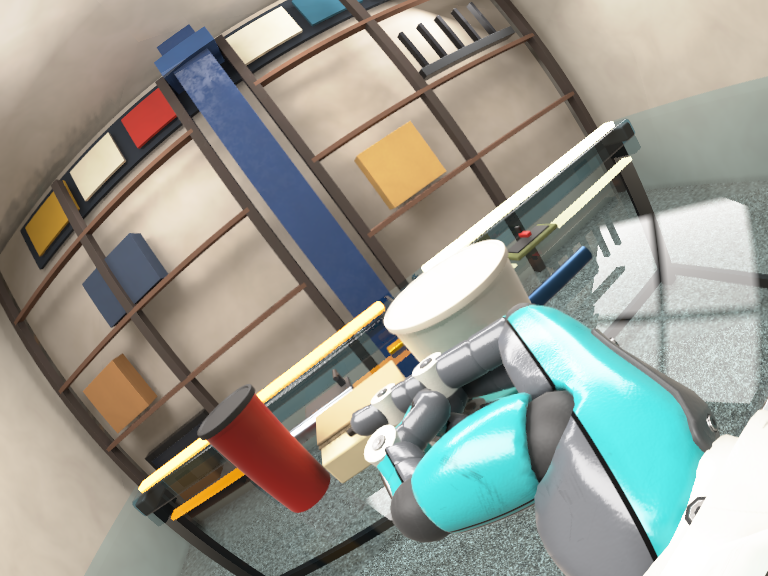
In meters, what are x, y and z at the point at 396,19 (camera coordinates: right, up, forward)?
(0.090, 1.944, 2.139)

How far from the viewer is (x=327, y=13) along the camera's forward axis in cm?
195.4

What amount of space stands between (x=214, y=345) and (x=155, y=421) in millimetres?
809

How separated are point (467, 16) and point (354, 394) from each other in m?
2.909

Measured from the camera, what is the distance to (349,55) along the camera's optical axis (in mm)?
2121

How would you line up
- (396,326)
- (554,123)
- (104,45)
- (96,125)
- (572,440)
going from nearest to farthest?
(572,440) → (396,326) → (104,45) → (96,125) → (554,123)

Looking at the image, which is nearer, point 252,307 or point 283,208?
point 283,208

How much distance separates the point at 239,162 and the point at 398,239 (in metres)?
1.107

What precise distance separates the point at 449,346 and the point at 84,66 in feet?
7.953

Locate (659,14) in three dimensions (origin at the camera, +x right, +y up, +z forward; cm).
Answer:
(161.2, 160.0, 125.4)

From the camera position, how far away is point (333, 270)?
6.287ft

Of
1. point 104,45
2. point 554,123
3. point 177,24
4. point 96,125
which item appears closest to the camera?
point 104,45

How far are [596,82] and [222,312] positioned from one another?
10.242 ft

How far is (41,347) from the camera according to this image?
6.339ft

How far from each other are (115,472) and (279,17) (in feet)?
11.256

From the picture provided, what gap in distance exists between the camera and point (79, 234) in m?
1.671

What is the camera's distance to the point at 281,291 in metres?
2.246

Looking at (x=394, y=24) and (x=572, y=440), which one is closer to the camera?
(x=572, y=440)

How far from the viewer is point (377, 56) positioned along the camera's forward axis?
2157 millimetres

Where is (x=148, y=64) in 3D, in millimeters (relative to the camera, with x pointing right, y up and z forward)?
(-1589, 1508, 1768)

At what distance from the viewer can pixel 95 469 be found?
1.776 meters

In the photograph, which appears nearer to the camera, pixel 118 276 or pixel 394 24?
pixel 118 276

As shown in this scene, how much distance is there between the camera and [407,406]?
0.100 meters
